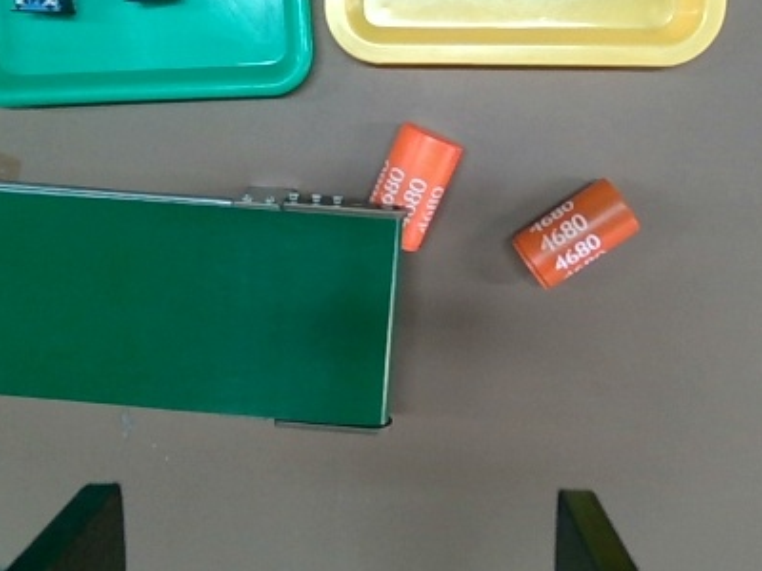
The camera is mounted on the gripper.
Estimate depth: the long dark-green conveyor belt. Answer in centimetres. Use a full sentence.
The camera is 50 cm from the long dark-green conveyor belt.
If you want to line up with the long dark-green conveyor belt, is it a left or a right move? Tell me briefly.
I'm going with left.
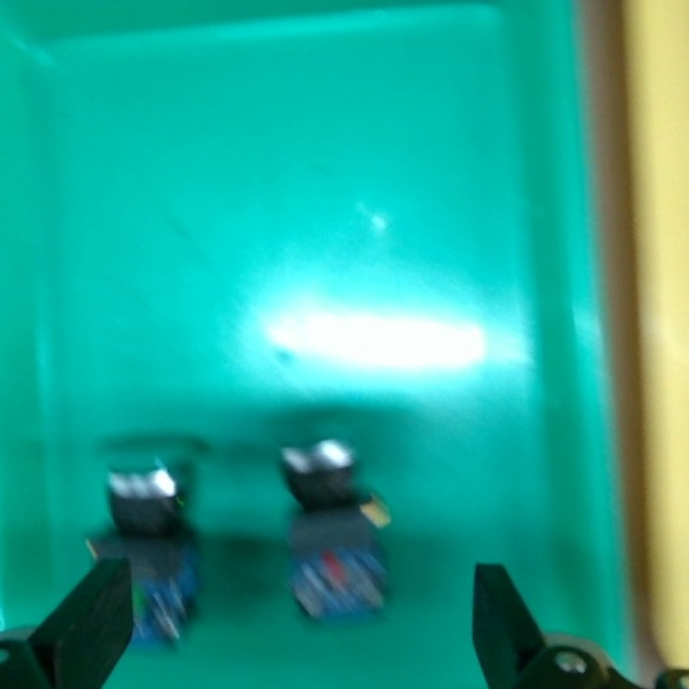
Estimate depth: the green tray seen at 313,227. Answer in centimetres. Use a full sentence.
The camera is 25 cm from the green tray seen at 313,227.
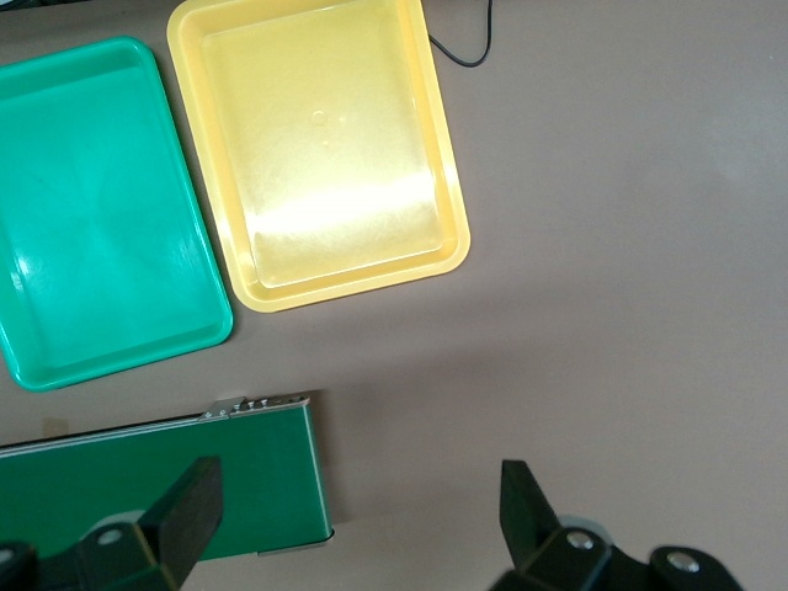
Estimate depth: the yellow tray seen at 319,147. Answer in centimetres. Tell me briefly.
The camera is 53 cm from the yellow tray.
